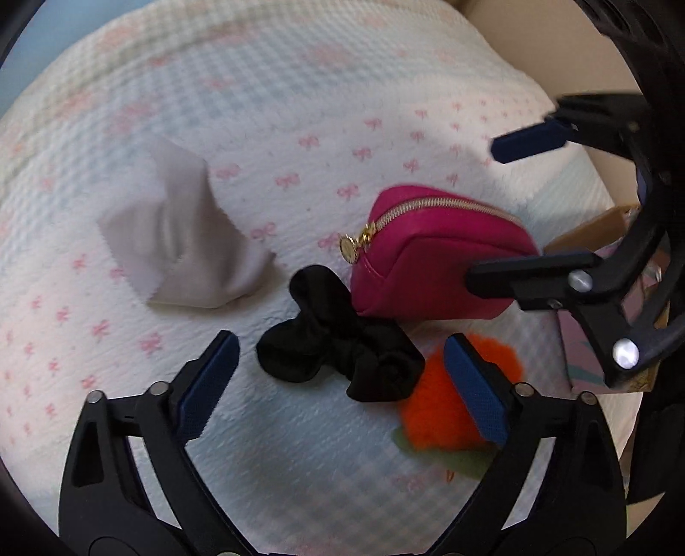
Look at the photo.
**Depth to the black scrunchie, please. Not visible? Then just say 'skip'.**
12.6cm

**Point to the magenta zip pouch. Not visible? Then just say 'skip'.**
431,264

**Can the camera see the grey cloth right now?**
yes

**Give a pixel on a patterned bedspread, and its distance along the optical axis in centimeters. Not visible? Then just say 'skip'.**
299,106, 19.9cm

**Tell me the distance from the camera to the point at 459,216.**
10.3cm

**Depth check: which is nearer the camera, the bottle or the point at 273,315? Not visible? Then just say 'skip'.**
skip

